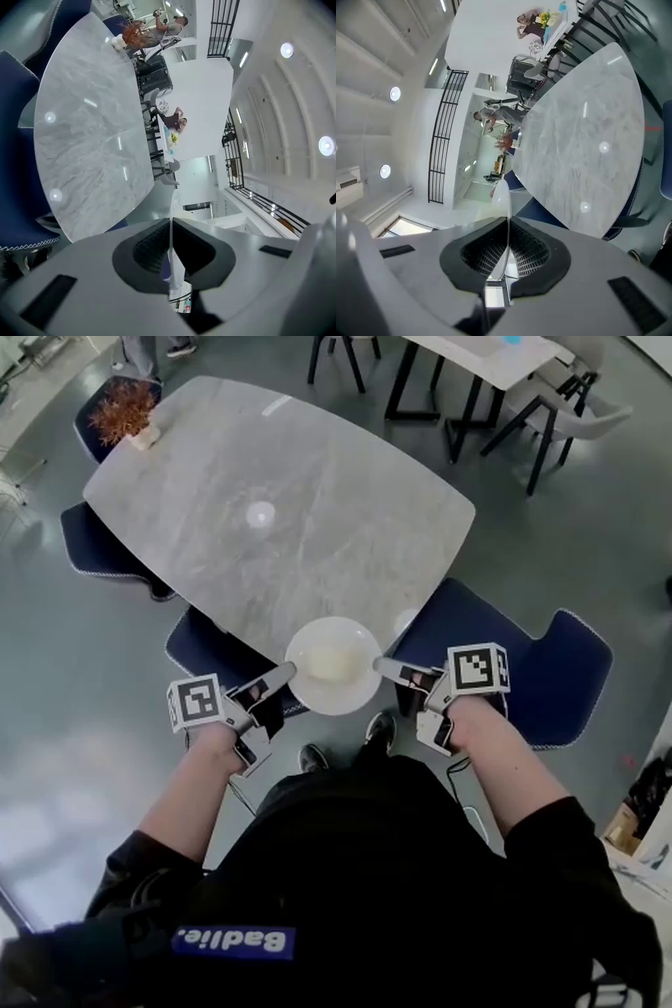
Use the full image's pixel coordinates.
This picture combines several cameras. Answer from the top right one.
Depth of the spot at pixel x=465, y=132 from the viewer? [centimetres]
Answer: 418
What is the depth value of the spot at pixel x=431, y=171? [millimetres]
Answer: 4141
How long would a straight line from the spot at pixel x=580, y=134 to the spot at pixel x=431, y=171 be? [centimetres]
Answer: 518
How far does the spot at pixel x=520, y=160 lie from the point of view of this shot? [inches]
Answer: 38
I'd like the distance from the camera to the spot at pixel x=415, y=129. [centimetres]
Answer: 370
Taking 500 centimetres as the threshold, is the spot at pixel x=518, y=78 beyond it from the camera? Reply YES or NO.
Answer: NO
